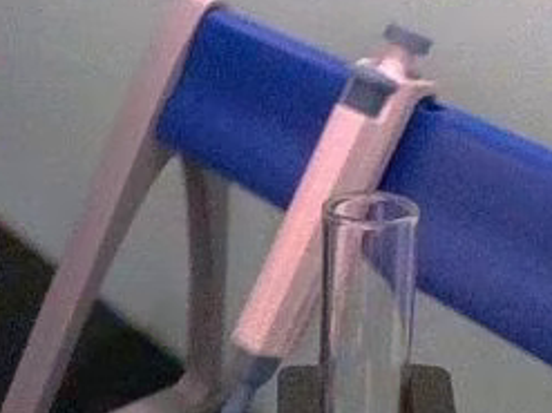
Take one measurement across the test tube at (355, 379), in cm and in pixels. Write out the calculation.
True span: about 1.4 cm
Edges: (321, 379), (406, 381)
Apparent span = sqrt((406 - 321)^2 + (381 - 379)^2) = 85 px
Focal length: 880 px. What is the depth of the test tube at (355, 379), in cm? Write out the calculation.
Depth = focal length * true span / apparent span = 880 * 1.4 / 85 = 14.5 cm
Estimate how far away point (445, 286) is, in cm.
32.8
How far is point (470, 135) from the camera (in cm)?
33.5
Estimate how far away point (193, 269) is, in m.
0.51
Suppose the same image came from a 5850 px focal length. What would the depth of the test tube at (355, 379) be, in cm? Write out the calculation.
Depth = focal length * true span / apparent span = 5850 * 1.4 / 85 = 96.4 cm
